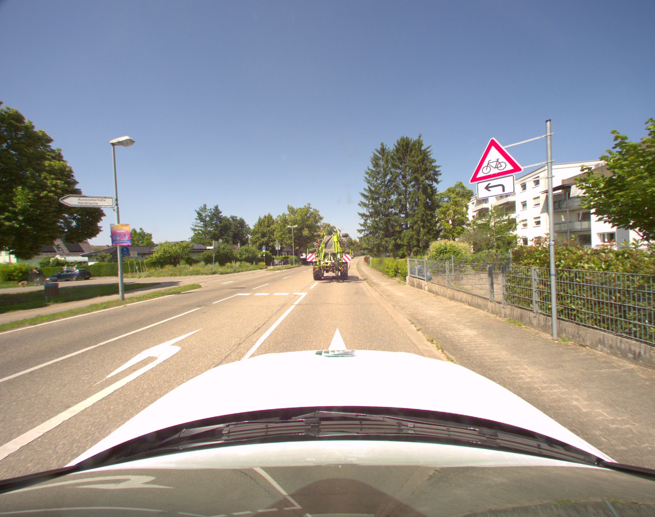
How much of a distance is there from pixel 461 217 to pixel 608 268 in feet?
141

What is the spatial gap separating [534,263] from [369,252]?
32.3 meters

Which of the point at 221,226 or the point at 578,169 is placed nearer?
the point at 578,169

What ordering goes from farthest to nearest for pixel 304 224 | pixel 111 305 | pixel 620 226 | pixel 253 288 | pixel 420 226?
pixel 304 224
pixel 420 226
pixel 253 288
pixel 111 305
pixel 620 226

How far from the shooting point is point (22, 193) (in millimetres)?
10741

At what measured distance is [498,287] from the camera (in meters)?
5.54

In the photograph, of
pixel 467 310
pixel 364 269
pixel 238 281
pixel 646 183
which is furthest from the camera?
pixel 364 269

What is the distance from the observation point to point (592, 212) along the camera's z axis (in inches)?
164

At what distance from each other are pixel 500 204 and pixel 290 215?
36690mm

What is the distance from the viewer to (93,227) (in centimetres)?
1506

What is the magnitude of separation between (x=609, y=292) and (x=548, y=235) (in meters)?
1.38

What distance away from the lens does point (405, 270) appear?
40.7 feet

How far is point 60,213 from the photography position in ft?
41.5

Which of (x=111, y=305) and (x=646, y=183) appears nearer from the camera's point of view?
(x=646, y=183)

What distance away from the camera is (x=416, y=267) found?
1089 centimetres

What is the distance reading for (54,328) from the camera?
569cm

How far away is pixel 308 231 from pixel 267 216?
22.2 metres

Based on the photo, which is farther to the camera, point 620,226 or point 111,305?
point 111,305

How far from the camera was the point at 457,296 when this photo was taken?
742 centimetres

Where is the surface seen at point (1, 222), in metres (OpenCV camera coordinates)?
(-14.23, -1.48, 10.56)

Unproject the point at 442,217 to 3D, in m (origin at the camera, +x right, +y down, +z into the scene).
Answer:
(19.99, -6.96, 44.31)

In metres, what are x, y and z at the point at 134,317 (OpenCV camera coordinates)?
(-5.29, 1.61, 6.57)

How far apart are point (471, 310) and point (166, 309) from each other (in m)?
8.77
